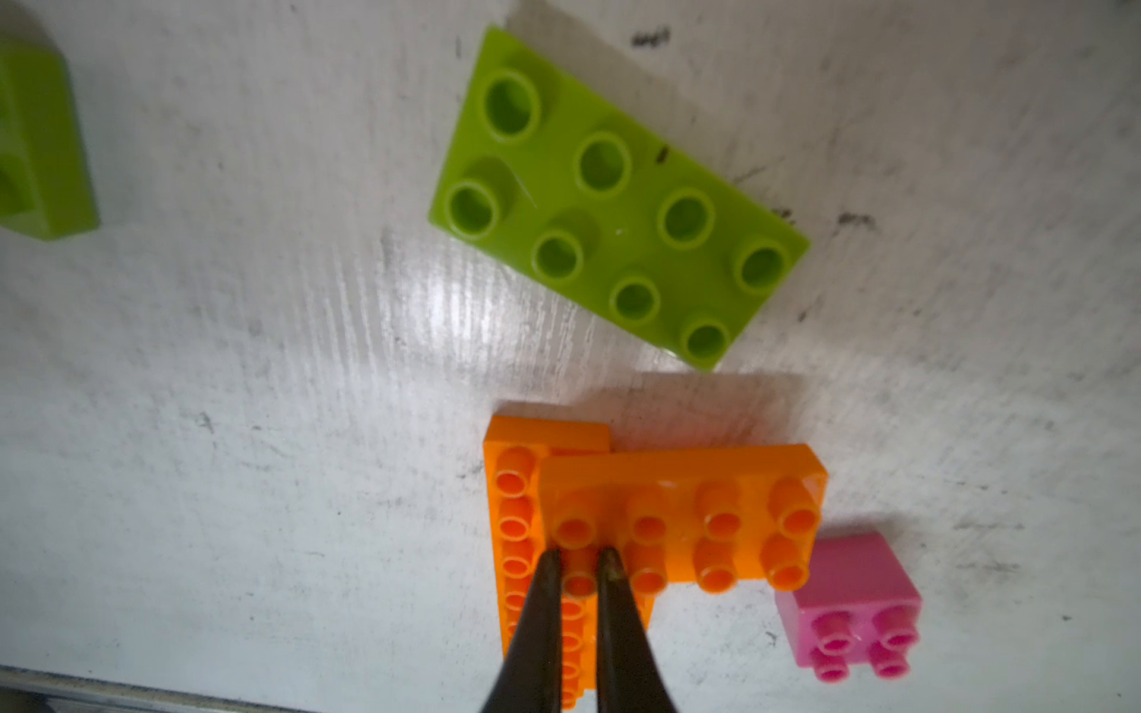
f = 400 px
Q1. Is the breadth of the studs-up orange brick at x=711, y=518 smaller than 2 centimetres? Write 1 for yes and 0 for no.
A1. 0

